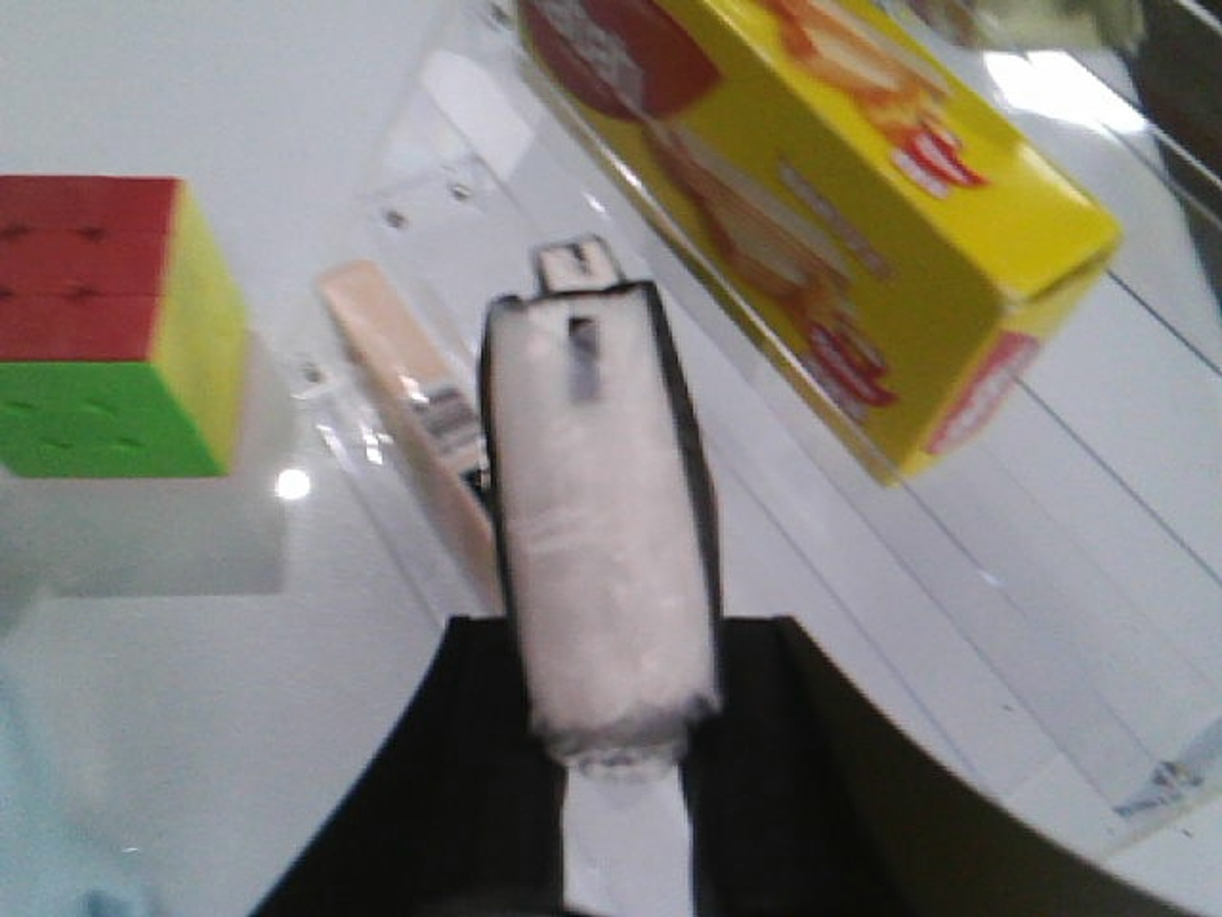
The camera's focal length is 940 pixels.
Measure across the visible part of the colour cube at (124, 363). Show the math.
Actual size ≈ 12.4 cm
Edge pixels: (124, 178), (124, 476)
Apparent size = 476 − 178 = 298 px
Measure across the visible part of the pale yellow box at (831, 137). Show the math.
Actual size ≈ 8.5 cm
Edge pixels: (705, 256), (922, 52)
Apparent size = √((922 − 705)² + (256 − 52)²) = 298 px
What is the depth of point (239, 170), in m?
0.50
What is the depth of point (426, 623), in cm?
39.4
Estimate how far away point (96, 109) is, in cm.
51.5
